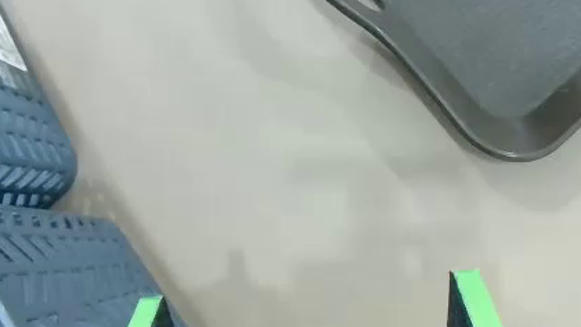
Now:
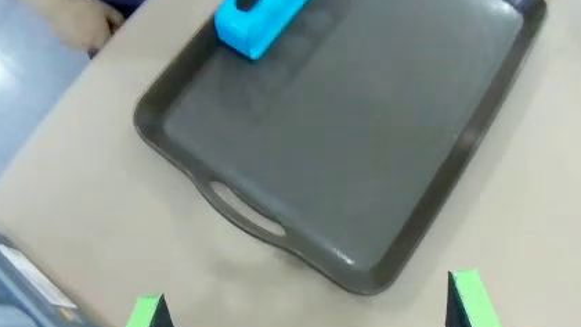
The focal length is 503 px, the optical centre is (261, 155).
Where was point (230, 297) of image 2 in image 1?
[258, 102]
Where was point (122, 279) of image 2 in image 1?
[102, 42]
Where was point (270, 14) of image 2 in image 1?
out of view
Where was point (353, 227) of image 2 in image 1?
[501, 37]
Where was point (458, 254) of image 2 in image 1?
out of view
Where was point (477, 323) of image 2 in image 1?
on the gripper
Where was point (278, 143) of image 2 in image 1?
out of view
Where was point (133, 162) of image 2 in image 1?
out of view
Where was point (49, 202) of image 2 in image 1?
out of view
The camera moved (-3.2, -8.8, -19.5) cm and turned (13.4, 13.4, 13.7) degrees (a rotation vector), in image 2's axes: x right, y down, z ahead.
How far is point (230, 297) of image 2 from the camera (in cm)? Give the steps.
Match in image 1: (258, 102)
Lens distortion: small
With the camera's turn undone = (258, 102) rotated by (-13.4, -13.4, -13.7) degrees = (140, 237)
Parallax in x = 140 - 230 = -90 px
Pixels from centre = 140 - 261 = -121 px
Depth = (focal length * move right - pixels from centre * move ahead) / parallax = (503 * (-3.2) - (-121) * (-19.5)) / (-90) = (-1609.6 - 2359.5) / (-90) = -3969.1 / (-90) = 44.1 cm
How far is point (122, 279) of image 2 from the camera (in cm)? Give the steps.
Match in image 1: (102, 42)
Lens distortion: too large to triangulate
Depth ≈ 45.3 cm
